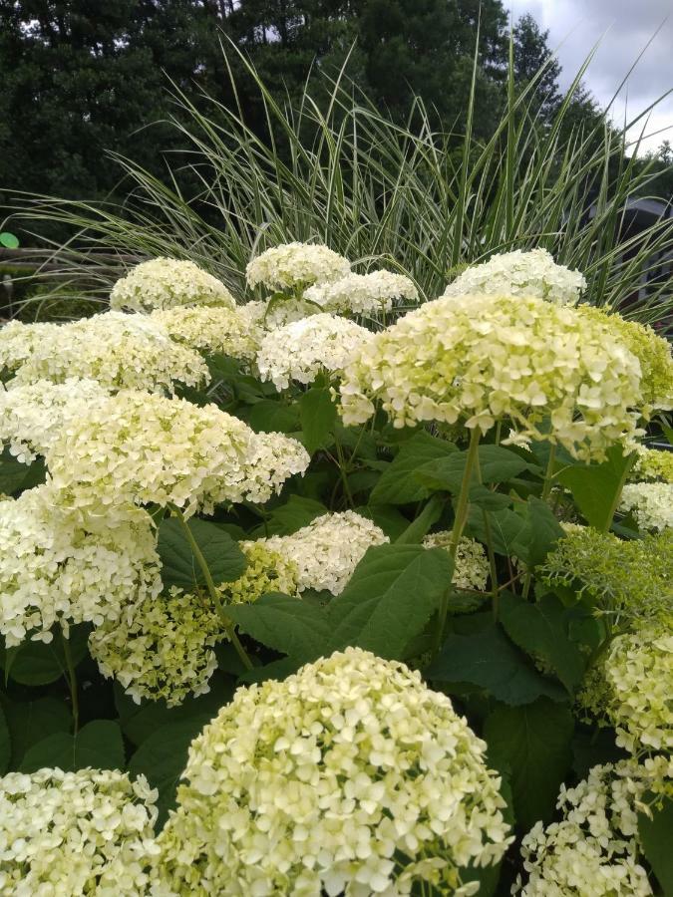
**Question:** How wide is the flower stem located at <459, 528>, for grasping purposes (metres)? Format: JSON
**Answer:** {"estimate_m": 0.006}

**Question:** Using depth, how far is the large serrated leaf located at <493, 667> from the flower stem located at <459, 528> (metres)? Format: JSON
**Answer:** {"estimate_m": 0.103}

